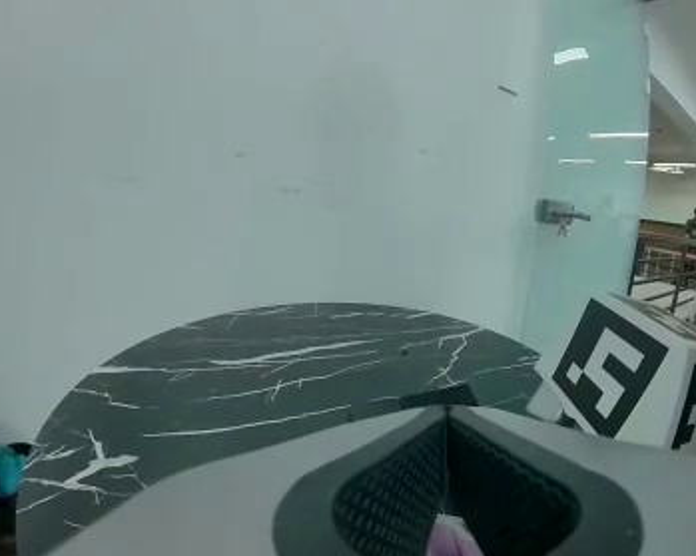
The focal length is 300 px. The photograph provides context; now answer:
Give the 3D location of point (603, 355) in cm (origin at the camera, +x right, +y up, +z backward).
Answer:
(10.9, -3.7, -9.9)

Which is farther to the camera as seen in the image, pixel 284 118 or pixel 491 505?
pixel 284 118

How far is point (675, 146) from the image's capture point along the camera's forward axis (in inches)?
83.96

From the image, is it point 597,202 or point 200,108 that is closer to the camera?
point 200,108

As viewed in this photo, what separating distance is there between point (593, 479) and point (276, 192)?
78.2 centimetres

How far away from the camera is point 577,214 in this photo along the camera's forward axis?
75.4 cm

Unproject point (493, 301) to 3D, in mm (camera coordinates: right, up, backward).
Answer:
(499, -89, -960)

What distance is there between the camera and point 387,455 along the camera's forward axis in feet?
0.26

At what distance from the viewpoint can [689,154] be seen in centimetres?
207.2

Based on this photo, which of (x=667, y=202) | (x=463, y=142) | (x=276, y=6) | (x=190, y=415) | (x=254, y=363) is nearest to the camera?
(x=190, y=415)

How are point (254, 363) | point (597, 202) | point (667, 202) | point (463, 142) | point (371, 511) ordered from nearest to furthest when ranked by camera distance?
point (371, 511) < point (254, 363) < point (463, 142) < point (597, 202) < point (667, 202)

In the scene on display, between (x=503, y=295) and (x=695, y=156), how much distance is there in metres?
4.23

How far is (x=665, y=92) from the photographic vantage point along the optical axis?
112.6cm

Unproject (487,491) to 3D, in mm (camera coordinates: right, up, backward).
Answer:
(40, -70, -78)

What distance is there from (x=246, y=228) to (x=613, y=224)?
148.2cm

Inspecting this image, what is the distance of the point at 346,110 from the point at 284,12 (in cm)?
30.6

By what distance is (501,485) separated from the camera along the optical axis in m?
0.07

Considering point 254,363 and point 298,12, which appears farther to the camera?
point 298,12

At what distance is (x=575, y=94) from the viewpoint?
820 millimetres

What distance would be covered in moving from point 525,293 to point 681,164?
441.5 centimetres

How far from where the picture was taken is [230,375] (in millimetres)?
478

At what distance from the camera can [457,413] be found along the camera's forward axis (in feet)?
0.31

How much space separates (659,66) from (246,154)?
2.52 m
